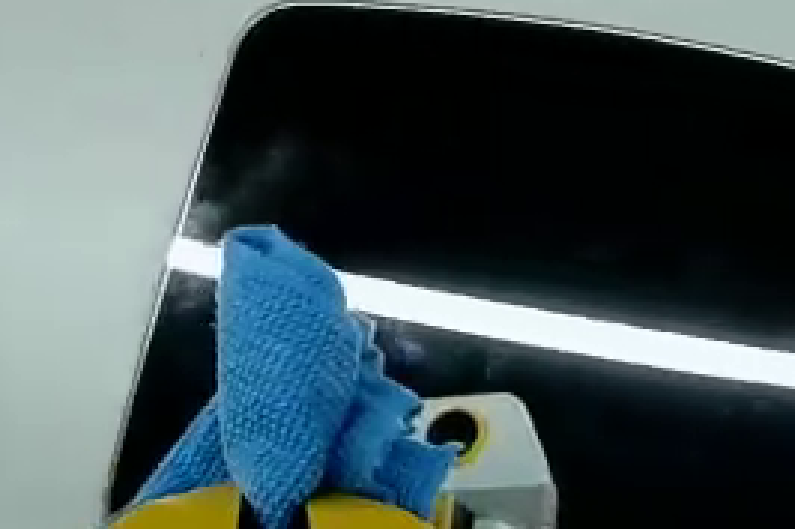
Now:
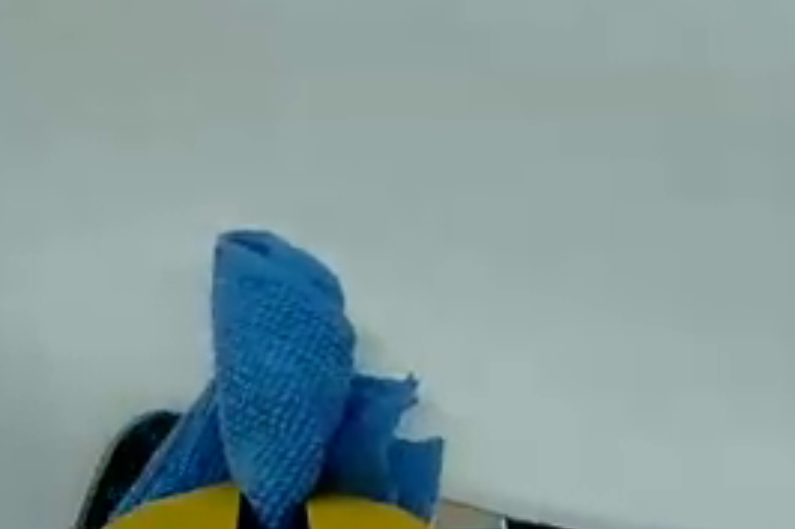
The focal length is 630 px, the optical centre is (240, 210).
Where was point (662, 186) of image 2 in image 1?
out of view
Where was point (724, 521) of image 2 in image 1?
[747, 39]
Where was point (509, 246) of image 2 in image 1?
out of view
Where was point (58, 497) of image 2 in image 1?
[195, 102]
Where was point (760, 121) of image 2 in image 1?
out of view
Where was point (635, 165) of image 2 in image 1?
out of view
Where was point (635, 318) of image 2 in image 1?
out of view
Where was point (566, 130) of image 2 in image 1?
out of view
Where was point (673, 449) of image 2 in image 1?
out of view
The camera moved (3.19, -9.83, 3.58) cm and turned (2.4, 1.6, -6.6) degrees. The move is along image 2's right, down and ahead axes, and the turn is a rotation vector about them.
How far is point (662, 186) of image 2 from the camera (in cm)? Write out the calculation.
Match in image 1: out of view, so can't triangulate
Estimated depth ≈ 13.8 cm
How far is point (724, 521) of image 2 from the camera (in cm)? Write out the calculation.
Match in image 1: (747, 39)
Lens distortion: too large to triangulate
Estimated depth ≈ 10.0 cm
